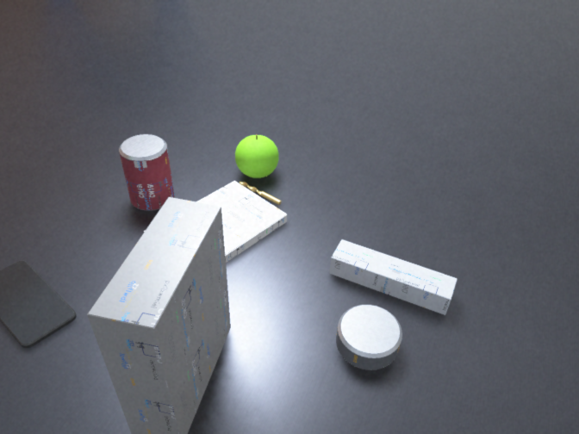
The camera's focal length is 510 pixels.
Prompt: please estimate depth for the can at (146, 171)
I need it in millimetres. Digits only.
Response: 818

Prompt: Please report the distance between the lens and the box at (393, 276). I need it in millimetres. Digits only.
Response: 725

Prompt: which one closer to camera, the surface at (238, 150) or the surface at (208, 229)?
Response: surface at (208, 229)

